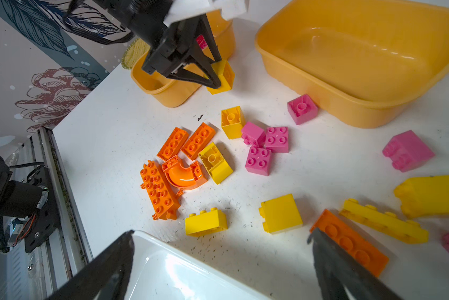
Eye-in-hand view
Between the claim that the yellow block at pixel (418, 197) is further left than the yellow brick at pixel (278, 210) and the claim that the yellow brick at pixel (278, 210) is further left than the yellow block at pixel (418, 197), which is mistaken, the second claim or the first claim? the first claim
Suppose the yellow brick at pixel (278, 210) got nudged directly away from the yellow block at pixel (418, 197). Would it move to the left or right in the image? left
